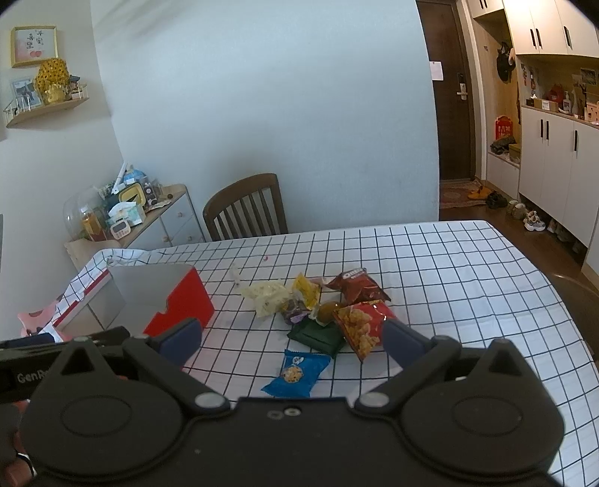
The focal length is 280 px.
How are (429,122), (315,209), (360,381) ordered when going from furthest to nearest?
1. (315,209)
2. (429,122)
3. (360,381)

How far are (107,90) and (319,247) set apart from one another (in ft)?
4.798

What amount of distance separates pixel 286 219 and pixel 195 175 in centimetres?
53.0

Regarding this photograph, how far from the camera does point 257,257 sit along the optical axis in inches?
26.29

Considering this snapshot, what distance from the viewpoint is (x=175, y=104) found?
1.129m

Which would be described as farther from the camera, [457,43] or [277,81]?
[457,43]

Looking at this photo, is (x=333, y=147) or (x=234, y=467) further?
(x=333, y=147)

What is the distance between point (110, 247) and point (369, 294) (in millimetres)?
885

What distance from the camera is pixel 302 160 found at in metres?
1.251

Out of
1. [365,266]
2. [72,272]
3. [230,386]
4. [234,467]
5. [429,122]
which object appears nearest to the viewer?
[234,467]

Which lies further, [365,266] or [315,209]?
[315,209]

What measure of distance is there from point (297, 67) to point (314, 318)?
1.081 metres

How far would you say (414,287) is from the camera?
47.1cm

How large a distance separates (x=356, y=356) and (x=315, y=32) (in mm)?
1228

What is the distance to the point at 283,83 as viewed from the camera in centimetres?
105.9

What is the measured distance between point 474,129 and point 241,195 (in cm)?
266.1

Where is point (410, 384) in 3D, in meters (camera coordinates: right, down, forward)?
(0.029, 0.033, 0.061)

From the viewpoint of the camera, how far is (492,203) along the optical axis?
81.04 inches

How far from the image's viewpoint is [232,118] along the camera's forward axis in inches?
45.79

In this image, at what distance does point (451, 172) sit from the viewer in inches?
103.18

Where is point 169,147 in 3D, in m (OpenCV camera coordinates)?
(-0.644, -0.555, 1.251)

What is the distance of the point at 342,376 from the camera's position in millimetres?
353

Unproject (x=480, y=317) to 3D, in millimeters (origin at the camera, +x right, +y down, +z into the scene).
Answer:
(300, 100, 370)
